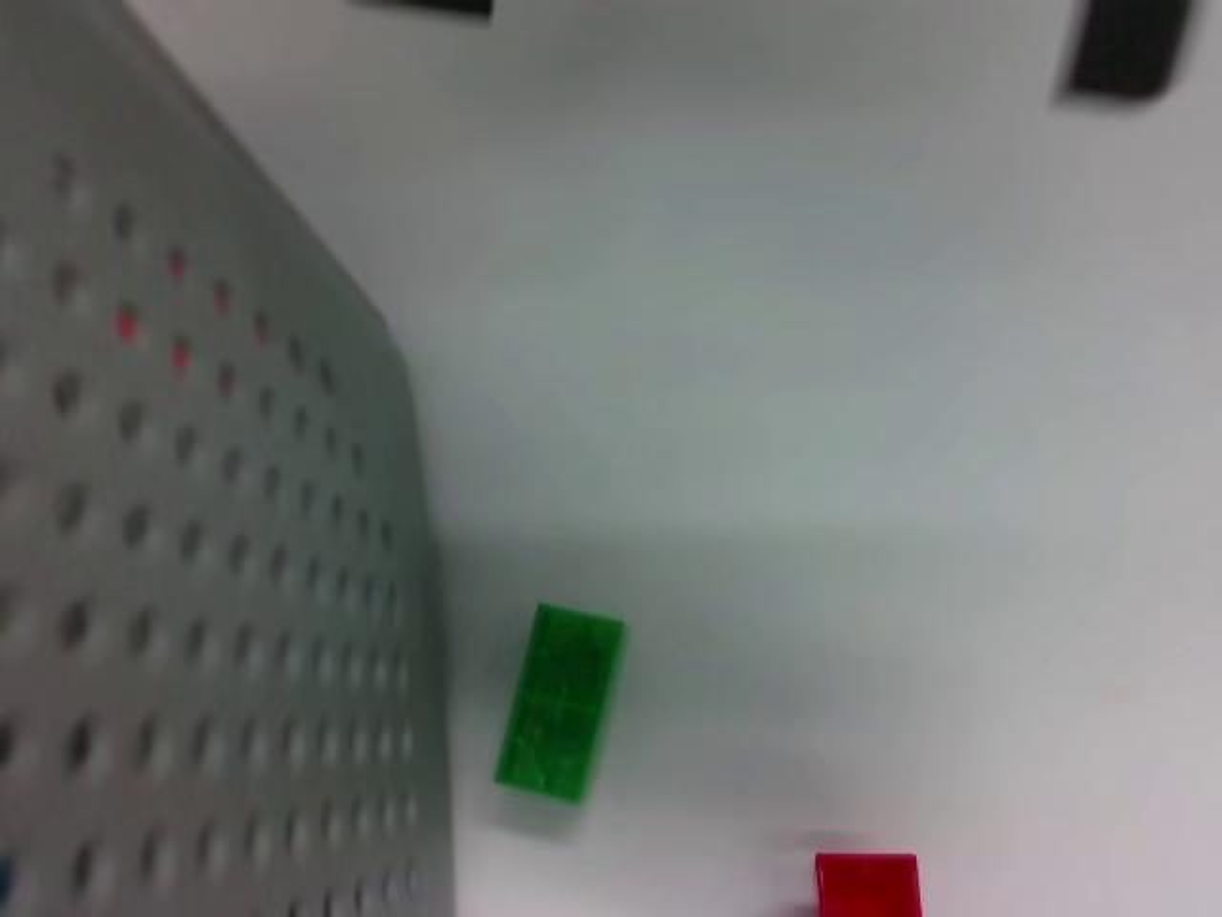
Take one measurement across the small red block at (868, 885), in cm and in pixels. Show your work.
Physical size ≈ 1.5 cm
Edges: (818, 885), (917, 885)
Size in the image = 917 - 818 = 99 px
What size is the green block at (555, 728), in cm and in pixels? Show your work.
Physical size ≈ 3.1 cm
Edges: (539, 793), (584, 613)
Size in the image = √((584 - 539)² + (793 - 613)²) = 186 px
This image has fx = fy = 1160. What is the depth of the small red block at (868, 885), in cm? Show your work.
Distance = focal length × physical size / size in the image = 1160 × 1.5 / 99 = 17.6 cm
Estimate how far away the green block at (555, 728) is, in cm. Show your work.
Distance = focal length × physical size / size in the image = 1160 × 3.1 / 186 = 19.3 cm
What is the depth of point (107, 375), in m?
0.107
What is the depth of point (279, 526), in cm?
14.0
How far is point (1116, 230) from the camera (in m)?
0.209
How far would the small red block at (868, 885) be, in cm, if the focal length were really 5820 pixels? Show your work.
Distance = focal length × physical size / size in the image = 5820 × 1.5 / 99 = 88.2 cm
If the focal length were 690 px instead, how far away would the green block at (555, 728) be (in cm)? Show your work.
Distance = focal length × physical size / size in the image = 690 × 3.1 / 186 = 11.5 cm
